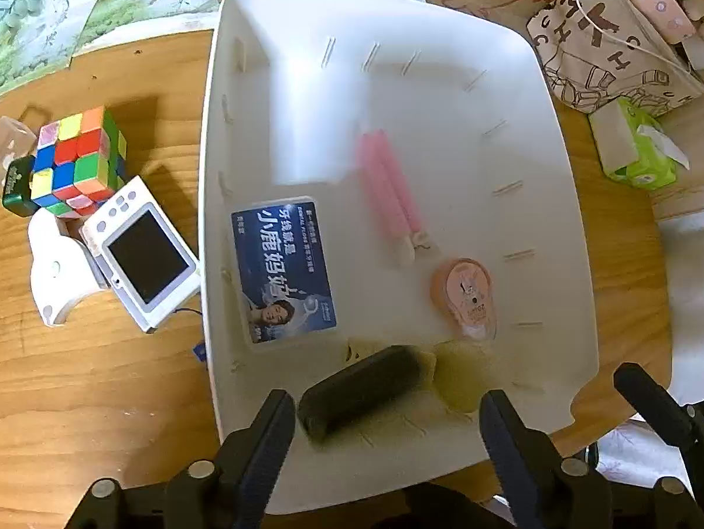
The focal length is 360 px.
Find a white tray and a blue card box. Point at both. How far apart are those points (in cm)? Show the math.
White tray: at (553, 158), depth ≈ 23.2 cm
Blue card box: at (284, 269), depth ≈ 20.5 cm
Offset in the image plane ≈ 20.5 cm
Depth offset = 23.2 − 20.5 = 2.7 cm
Distance = √(offset in the image plane² + depth offset²) = √(20.5² + 2.7²) = 20.7 cm
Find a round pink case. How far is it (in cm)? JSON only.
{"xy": [465, 296], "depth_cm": 26.5}
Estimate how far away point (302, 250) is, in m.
0.210
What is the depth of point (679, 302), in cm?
40.9
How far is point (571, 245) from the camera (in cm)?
23.1
